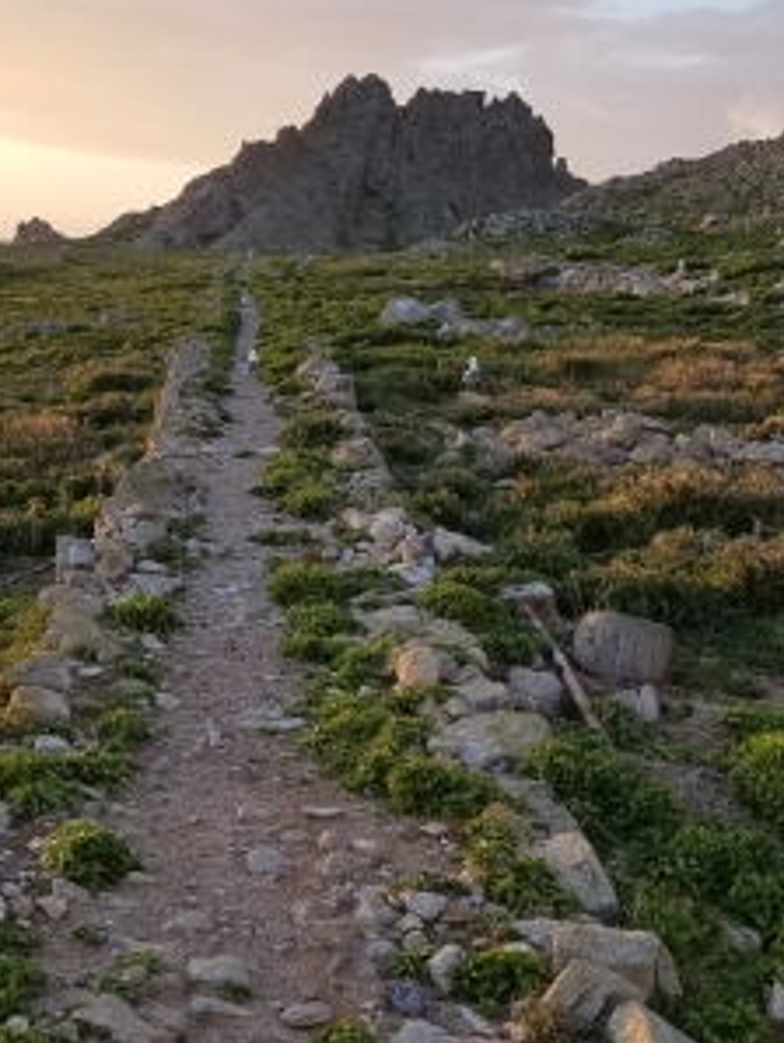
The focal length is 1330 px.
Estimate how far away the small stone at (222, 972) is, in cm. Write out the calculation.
Edges: (185, 969), (248, 975)
True size ≈ 31.7 cm
Apparent size = sqrt((248 - 185)^2 + (975 - 969)^2) = 63 px
Depth = focal length * true size / apparent size = 1330 * 31.7 / 63 = 669.2 cm
